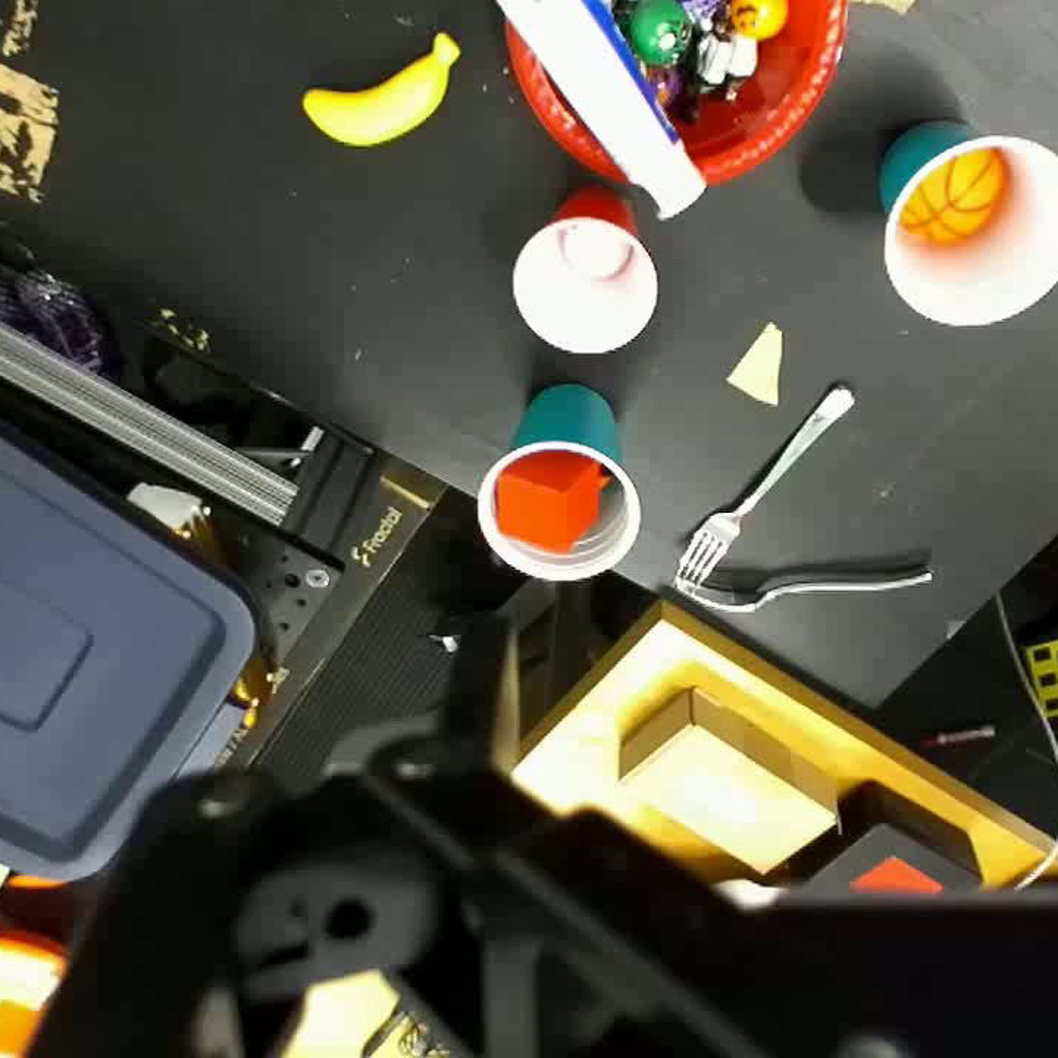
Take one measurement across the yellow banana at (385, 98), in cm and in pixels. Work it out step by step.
Physical size ≈ 8.2 cm
Edge pixels: (319, 128), (448, 71)
Size in pixels = √((448 − 319)² + (128 − 71)²) = 141 px
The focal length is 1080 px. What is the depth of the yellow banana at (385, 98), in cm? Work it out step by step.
Depth = focal length × physical size / size in pixels = 1080 × 8.2 / 141 = 62.8 cm
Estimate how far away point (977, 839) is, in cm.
93.3
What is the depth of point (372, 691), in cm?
175.0
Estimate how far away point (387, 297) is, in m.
0.708
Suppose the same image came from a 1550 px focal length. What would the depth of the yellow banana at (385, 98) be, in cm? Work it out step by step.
Depth = focal length × physical size / size in pixels = 1550 × 8.2 / 141 = 90.1 cm
